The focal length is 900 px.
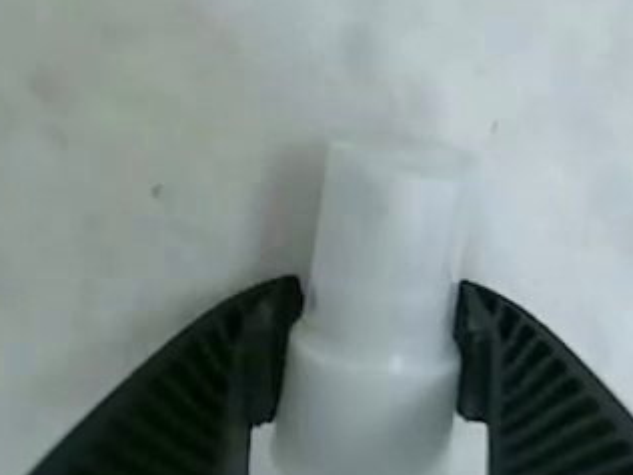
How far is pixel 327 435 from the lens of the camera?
0.407 feet

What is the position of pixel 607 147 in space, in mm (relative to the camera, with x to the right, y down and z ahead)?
(43, -13, 131)

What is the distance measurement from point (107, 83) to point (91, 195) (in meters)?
0.02

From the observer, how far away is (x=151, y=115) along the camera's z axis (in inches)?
5.17

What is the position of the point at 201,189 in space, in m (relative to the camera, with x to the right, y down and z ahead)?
(-0.017, -0.007, 0.134)

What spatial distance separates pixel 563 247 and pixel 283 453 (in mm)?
51

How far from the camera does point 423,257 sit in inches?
4.73

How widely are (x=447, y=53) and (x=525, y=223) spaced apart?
0.092ft

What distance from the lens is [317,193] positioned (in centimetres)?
13.4

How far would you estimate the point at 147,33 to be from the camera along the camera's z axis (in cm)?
12.8

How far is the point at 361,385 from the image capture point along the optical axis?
0.398ft

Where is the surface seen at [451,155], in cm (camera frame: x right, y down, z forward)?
(1.9, -1.2, 12.9)

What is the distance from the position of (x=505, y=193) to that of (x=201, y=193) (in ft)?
0.15

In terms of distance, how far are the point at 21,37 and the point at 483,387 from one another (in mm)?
79

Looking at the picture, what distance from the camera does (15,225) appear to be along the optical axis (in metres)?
0.14

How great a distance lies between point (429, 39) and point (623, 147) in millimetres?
33

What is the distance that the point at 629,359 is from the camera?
139 mm

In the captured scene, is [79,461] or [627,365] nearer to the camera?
[79,461]

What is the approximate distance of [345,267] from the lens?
0.398ft
